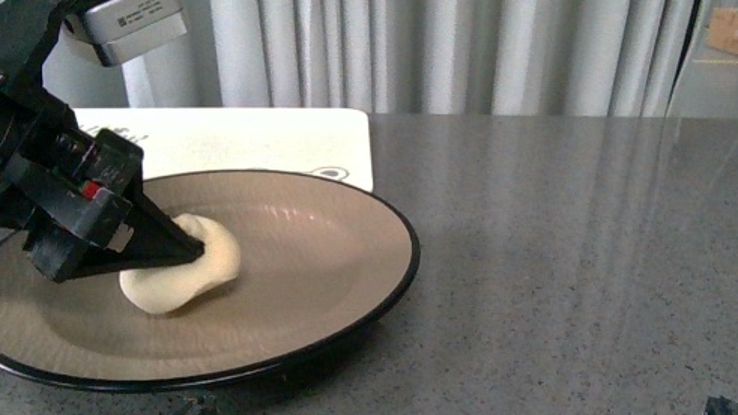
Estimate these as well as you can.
<question>The plate seen at (314, 263) is fixed in place; which horizontal direction should the bun be shifted to reach it?</question>
<answer>right</answer>
<question>Would the fingertips move past the plate seen at (314, 263) with the gripper advancing 34 centimetres? Write 1 for yes and 0 for no.</question>
<answer>1</answer>
